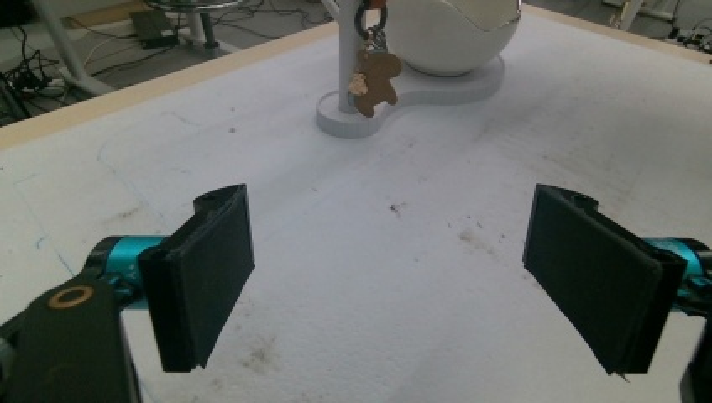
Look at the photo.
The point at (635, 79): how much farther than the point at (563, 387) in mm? 256
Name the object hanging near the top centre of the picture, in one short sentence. It is a brown figure-shaped charm on a keyring.
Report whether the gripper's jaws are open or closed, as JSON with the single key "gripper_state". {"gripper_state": "open"}
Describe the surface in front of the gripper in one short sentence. It is a white tabletop with dark smudges and a few blue marks.
